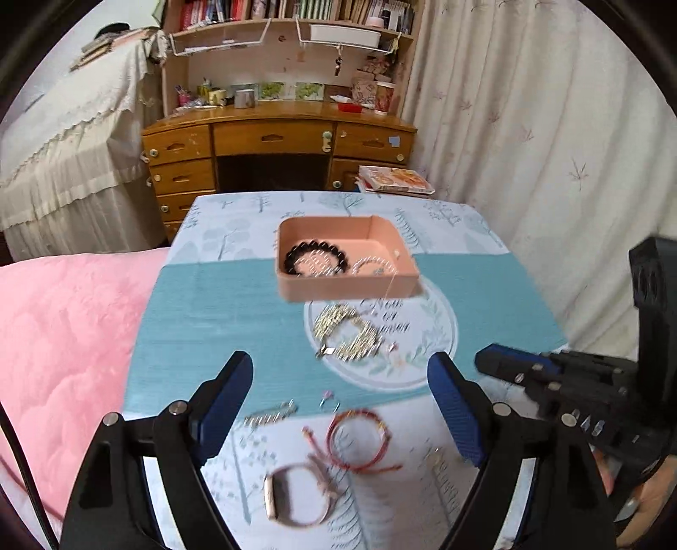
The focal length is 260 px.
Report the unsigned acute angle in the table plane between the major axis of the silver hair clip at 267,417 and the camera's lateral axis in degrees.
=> roughly 29 degrees
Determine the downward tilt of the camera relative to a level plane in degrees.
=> roughly 45 degrees
